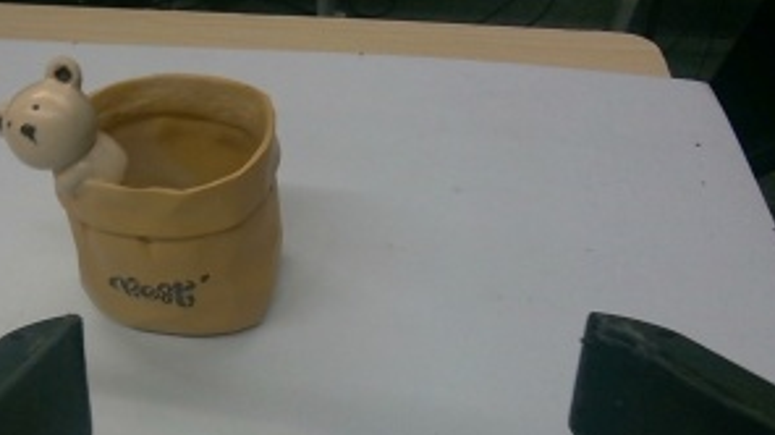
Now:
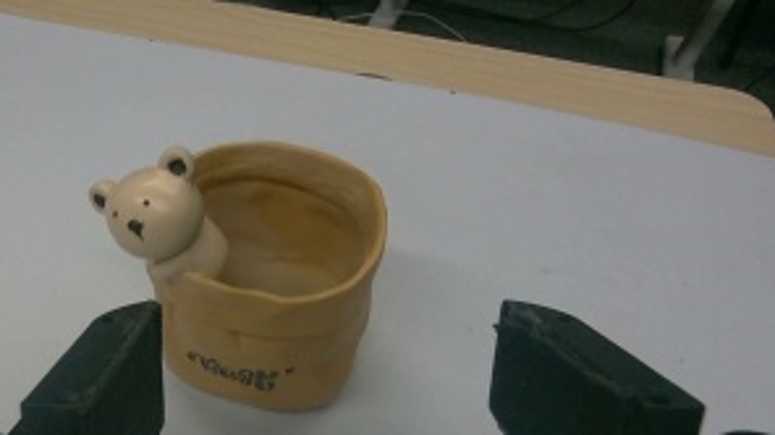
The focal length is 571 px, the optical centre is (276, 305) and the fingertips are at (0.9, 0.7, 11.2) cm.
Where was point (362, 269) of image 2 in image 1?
[256, 154]
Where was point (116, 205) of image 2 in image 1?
[9, 117]
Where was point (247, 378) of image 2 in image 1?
[167, 295]
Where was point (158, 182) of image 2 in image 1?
[47, 91]
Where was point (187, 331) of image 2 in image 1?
[102, 253]
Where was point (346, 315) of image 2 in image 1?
[248, 205]
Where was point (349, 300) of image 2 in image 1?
[248, 187]
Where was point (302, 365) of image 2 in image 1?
[216, 270]
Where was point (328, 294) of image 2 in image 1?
[225, 180]
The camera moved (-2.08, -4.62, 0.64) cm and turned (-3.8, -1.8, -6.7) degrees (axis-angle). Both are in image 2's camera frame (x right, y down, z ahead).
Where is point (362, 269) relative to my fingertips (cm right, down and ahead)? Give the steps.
In image 1: (256, 154)
Lens distortion: small
Without the rotation = (256, 154) rotated by (3.8, 1.8, 6.7) degrees = (294, 113)
Parallax in y = 113 - 269 = -156 px
Pixels from centre = 113 - 305 = -192 px
Depth = (focal length * move down - pixels from centre * move ahead) / parallax = (571 * (-4.62) - (-192) * 0.64) / (-156) = (-2638.02 - (-122.88)) / (-156) = -2515.14 / (-156) = 16.1 cm
Right of the camera = (x - centre x) * depth / focal length = (362 - 276) * 16.1 / 571 = 2.4 cm
Down from the camera = (y - centre y) * depth / focal length = (269 - 305) * 16.1 / 571 = -1.0 cm
Offset = (right, down, depth) - fingertips = (2.4, -1.0, 16.1) - (0.9, 0.7, 11.2) = (1.5, -1.7, 4.9) cm
Is that point where the fingertips would close? no
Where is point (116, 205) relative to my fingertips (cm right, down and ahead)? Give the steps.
In image 1: (9, 117)
Lens distortion: small
Without the rotation = (9, 117) rotated by (3.8, 1.8, 6.7) degrees = (50, 47)
Parallax in y = 47 - 205 = -158 px
Pixels from centre = 47 - 305 = -258 px
Depth = (focal length * move down - pixels from centre * move ahead) / parallax = (571 * (-4.62) - (-258) * 0.64) / (-158) = (-2638.02 - (-165.12)) / (-158) = -2472.9 / (-158) = 15.7 cm
Right of the camera = (x - centre x) * depth / focal length = (116 - 276) * 15.7 / 571 = -4.4 cm
Down from the camera = (y - centre y) * depth / focal length = (205 - 305) * 15.7 / 571 = -2.7 cm
Offset = (right, down, depth) - fingertips = (-4.4, -2.7, 15.7) - (0.9, 0.7, 11.2) = (-5.3, -3.4, 4.5) cm
Is that point where the fingertips would close? no
